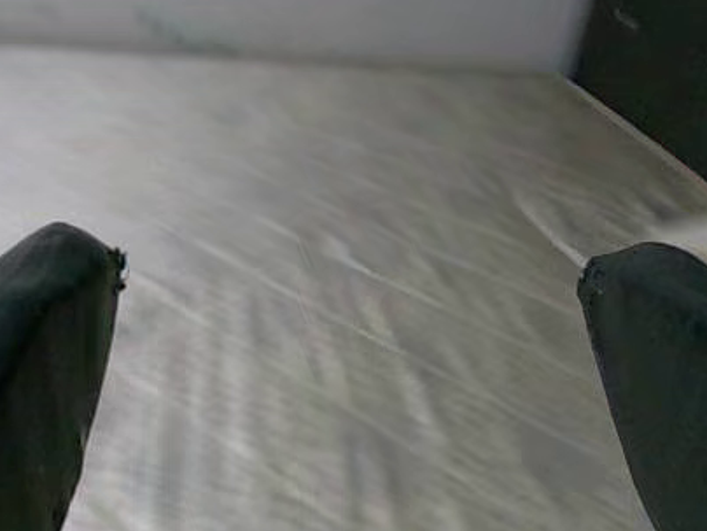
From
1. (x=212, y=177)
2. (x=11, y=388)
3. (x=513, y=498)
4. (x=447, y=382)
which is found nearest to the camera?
(x=11, y=388)

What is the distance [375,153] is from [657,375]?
968 mm

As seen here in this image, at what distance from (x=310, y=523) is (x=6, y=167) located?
2.032 feet

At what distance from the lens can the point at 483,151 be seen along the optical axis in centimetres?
109.3

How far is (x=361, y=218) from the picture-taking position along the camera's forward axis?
0.871 meters

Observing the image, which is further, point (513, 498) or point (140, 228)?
point (140, 228)

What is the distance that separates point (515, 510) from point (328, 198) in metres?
0.473

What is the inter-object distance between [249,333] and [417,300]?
0.185 m

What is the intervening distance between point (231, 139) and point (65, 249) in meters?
0.960

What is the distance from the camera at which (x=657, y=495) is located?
9.2 cm

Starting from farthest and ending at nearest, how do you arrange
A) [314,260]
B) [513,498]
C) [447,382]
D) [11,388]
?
[314,260] > [447,382] > [513,498] > [11,388]

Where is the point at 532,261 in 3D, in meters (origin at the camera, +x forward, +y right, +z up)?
(0.847, 0.208, 0.005)

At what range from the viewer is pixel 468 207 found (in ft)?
3.075

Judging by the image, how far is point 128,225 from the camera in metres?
0.785

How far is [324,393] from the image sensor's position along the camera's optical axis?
60.9cm

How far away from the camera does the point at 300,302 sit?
2.338 ft

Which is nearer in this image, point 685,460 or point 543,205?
point 685,460

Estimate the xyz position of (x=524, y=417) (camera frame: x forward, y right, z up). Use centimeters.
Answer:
(62.5, 14.4, -12.9)

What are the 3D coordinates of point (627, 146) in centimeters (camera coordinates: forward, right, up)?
(118.3, 44.4, 19.5)

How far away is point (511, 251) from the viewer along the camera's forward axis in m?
0.859

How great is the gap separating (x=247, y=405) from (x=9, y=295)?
52.5 cm

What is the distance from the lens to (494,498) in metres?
0.547

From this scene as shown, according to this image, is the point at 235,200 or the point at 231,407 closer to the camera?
the point at 231,407
